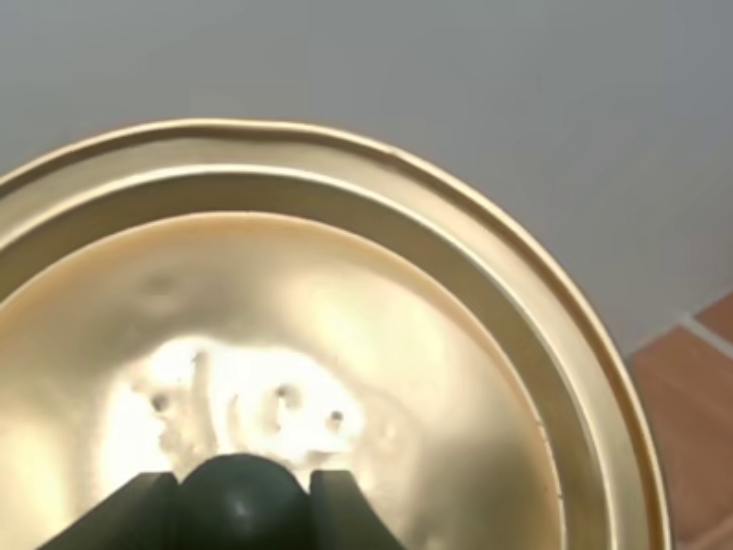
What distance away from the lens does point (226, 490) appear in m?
0.112

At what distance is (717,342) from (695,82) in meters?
0.241

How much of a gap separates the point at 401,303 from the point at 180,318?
0.046 m

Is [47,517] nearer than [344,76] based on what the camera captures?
Yes

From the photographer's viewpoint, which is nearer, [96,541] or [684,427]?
[96,541]

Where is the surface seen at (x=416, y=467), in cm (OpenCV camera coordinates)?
(1.0, 3.9, 14.3)

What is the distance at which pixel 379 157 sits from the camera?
153mm

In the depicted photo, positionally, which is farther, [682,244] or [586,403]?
[682,244]

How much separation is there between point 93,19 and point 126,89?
0.090 ft

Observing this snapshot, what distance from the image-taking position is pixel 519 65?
0.363m

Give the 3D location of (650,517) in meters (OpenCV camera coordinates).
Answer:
(0.055, 0.047, 0.139)

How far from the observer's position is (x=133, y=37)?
0.843 ft

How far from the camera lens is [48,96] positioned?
0.824 feet

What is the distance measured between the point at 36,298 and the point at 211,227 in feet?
0.125

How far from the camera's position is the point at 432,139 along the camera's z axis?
359 mm

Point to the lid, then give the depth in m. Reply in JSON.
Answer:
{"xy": [13, 434], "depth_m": 0.132}

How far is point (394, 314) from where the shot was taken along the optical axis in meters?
0.152

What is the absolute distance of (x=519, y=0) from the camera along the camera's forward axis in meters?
0.341
